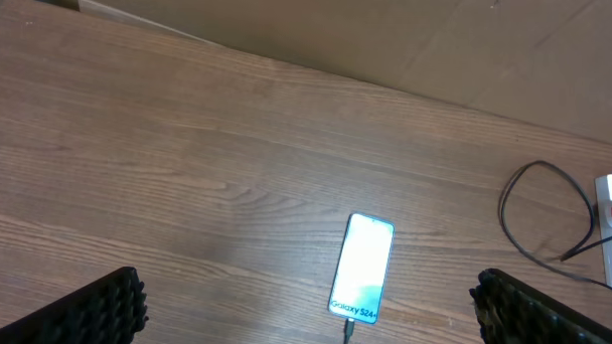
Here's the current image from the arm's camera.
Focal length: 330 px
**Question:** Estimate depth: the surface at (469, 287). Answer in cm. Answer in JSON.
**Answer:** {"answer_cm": 53.4}

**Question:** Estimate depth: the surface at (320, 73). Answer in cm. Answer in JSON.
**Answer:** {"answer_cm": 61.7}

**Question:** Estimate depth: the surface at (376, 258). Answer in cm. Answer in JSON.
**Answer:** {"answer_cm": 51.9}

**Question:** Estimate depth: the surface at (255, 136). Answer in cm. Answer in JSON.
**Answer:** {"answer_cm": 56.0}

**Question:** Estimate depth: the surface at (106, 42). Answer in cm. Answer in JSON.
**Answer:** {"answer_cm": 57.4}

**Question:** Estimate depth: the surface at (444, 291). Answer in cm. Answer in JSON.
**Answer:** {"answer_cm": 52.6}

